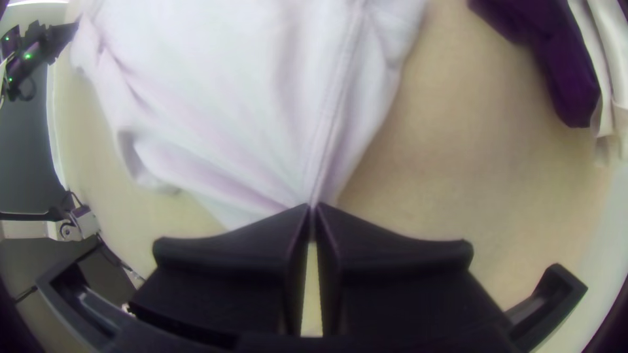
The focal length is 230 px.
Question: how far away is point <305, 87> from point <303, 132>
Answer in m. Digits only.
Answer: 0.028

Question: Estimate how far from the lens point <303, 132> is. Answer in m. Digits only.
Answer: 0.136

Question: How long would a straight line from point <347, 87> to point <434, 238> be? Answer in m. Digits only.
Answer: 0.127

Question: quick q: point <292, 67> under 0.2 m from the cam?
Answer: yes

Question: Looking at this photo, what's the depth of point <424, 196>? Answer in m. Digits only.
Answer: 0.138

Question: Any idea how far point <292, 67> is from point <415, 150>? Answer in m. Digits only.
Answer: 0.093

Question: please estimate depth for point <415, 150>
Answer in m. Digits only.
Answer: 0.133

